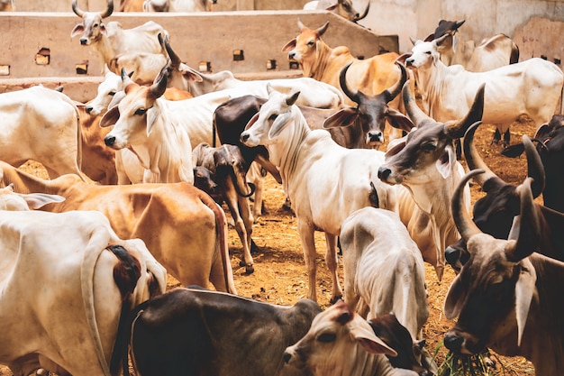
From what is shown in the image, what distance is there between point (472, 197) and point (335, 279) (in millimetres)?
3421

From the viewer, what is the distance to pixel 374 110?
8.33 m

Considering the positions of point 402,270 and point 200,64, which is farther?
point 200,64

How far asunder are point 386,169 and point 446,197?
0.58m

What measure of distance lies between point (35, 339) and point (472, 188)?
7.14 m

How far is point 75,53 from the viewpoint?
1399cm

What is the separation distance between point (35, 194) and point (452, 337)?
3.31 m

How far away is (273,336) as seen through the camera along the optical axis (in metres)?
4.93

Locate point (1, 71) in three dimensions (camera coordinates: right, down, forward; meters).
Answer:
(-4.82, -2.00, 14.34)

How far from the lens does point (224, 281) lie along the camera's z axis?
273 inches

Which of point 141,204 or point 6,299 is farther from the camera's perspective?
point 141,204

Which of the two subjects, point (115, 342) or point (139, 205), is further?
point (139, 205)

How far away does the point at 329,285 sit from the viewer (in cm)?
820

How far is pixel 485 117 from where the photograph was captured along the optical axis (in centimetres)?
1128

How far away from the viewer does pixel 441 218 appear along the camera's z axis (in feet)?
21.6

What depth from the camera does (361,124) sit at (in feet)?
27.9

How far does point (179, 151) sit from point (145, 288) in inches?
130

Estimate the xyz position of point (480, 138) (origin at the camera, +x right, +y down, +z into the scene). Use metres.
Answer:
(3.19, -0.80, 13.42)

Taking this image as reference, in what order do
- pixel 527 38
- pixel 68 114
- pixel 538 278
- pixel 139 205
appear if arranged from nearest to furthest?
pixel 538 278
pixel 139 205
pixel 68 114
pixel 527 38

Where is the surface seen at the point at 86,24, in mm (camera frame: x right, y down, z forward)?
(-3090, -2583, 13234)

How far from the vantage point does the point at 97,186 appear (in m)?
6.97

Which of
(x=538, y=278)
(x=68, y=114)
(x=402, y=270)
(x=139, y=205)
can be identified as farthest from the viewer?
(x=68, y=114)

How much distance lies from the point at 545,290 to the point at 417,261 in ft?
3.60
